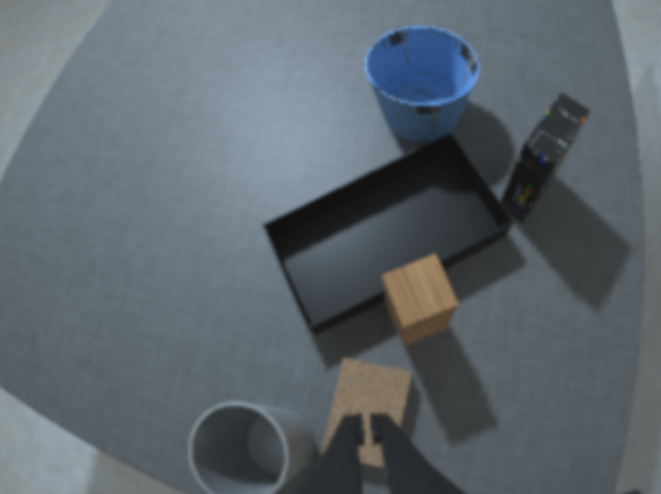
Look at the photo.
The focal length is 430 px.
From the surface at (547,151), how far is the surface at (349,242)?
0.218 meters.
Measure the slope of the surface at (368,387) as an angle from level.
0°.
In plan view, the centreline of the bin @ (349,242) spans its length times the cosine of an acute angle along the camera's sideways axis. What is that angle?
25°.
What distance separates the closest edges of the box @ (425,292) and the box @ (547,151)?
0.119 meters.
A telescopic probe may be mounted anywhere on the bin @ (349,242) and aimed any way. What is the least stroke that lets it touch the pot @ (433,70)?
0.014 meters.
